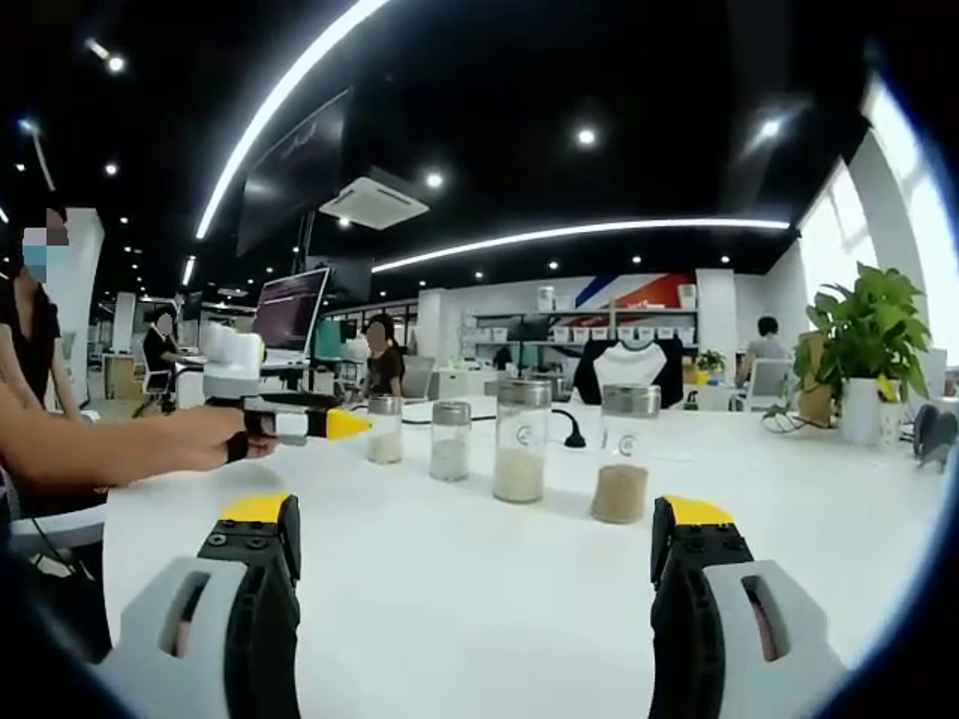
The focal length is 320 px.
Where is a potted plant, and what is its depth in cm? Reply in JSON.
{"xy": [711, 363], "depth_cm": 237.9}
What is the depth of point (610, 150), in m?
2.389
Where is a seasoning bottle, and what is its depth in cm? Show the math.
Pixel: (520, 400)
Endpoints: (497, 440), (546, 442)
Apparent span = √((546 - 497)² + (442 - 440)²) = 49 px
Actual span ≈ 4.8 cm
Distance from the camera = focal length × actual span / apparent span = 320 × 4.8 / 49 = 31.3 cm
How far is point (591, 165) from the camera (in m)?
2.689
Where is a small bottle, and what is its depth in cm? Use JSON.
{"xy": [451, 415], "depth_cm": 34.8}
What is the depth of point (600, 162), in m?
2.607
